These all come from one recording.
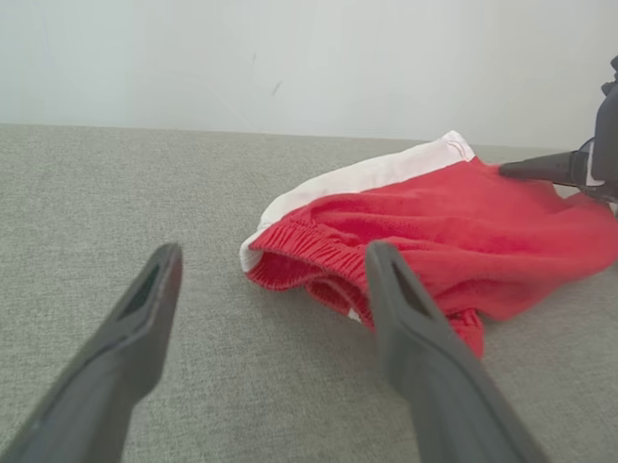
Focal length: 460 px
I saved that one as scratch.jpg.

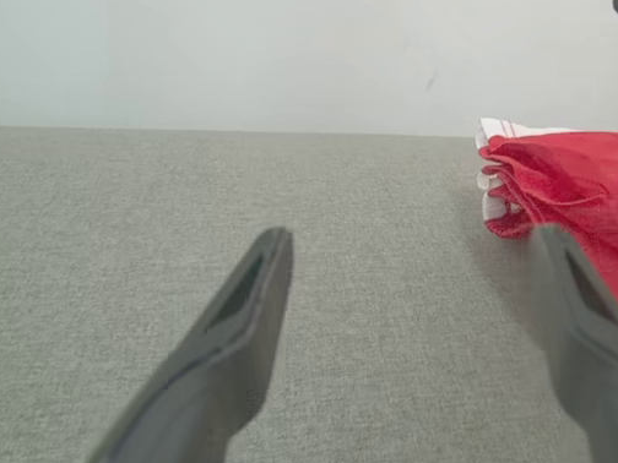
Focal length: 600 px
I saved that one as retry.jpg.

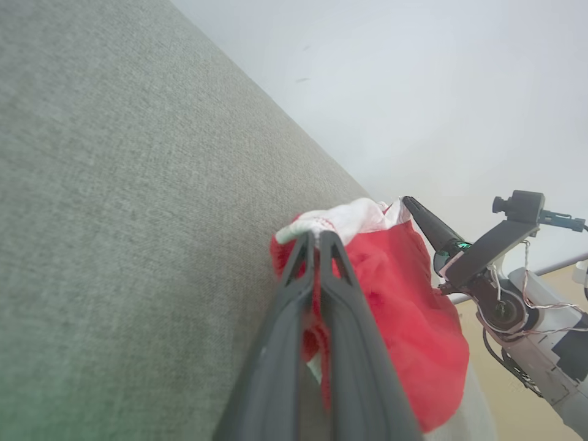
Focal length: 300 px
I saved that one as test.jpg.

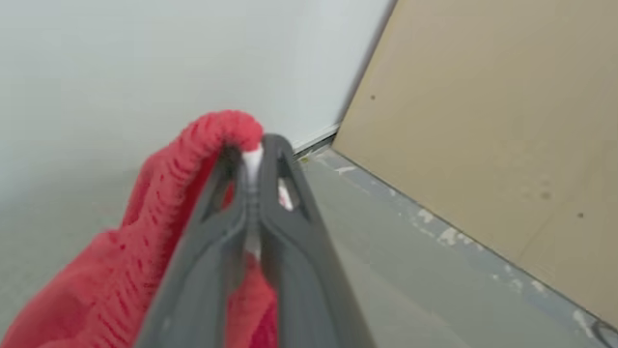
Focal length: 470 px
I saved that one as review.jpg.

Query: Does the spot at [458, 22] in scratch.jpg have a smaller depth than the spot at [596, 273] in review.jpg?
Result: Yes.
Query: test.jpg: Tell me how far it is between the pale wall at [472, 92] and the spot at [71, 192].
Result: Roughly 59.3 centimetres.
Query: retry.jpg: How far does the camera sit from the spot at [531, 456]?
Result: Roughly 21.7 centimetres.
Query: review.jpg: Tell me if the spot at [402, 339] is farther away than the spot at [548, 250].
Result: No.
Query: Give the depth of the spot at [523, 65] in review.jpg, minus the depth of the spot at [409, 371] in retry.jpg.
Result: 82.7 centimetres.
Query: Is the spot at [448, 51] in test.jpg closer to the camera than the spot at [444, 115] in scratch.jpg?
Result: Yes.
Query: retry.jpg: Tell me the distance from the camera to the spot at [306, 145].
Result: Roughly 45.6 centimetres.
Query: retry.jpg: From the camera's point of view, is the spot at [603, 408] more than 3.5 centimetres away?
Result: Yes.
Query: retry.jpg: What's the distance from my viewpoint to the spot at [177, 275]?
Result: Roughly 29.8 centimetres.
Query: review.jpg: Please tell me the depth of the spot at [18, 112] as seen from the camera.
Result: Roughly 51.9 centimetres.
